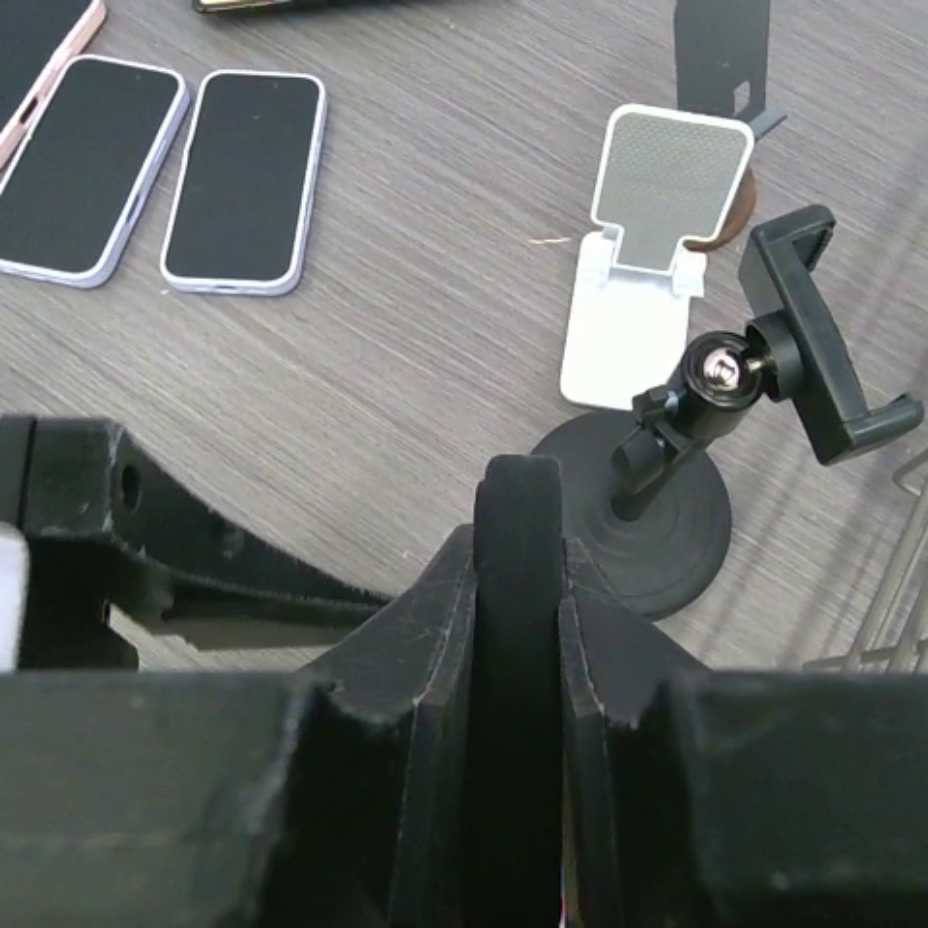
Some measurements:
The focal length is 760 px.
the white phone stand at (673, 165) - width:
2.7 inches
the white phone stand at (673, 165) major axis length:
5.8 inches
the black clamp stand at (638, 468) depth value:
9.7 inches
measured depth of the white phone stand at (673, 165):
13.4 inches
